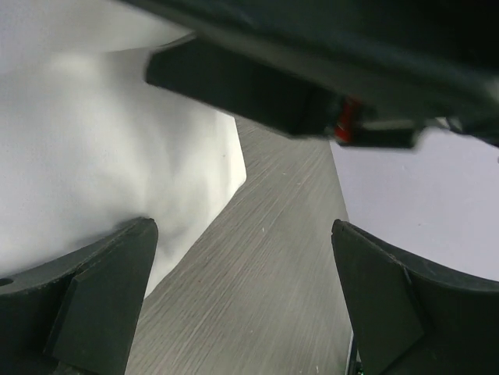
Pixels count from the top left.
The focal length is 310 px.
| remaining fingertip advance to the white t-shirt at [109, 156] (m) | 0.034 |
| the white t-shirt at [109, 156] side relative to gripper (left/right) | left |
